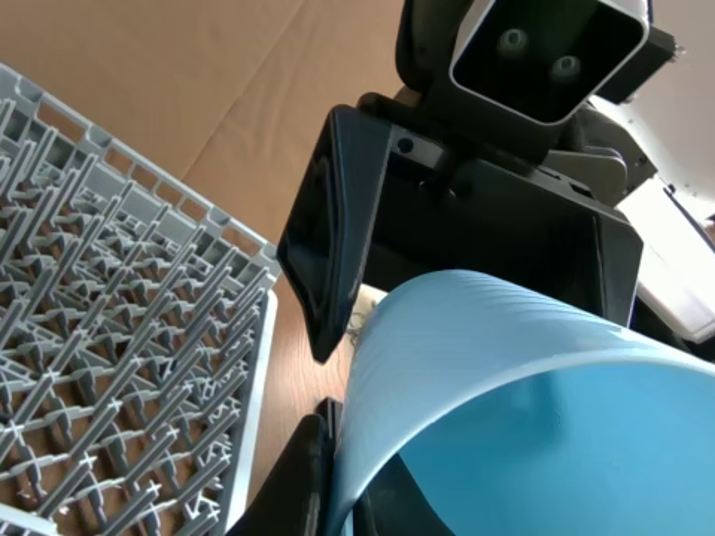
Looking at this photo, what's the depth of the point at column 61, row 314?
From the viewpoint of this photo, the point at column 61, row 314 is 49.4 centimetres away.
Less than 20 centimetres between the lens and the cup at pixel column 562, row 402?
yes
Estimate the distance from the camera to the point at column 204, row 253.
The camera's distance to the point at column 204, row 253 comes out to 70.0 centimetres.
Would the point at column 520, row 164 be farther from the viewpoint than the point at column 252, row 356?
no
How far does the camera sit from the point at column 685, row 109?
The scene depth at the point at column 685, row 109 is 308.0 centimetres.
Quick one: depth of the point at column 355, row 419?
The depth of the point at column 355, row 419 is 8.3 centimetres.
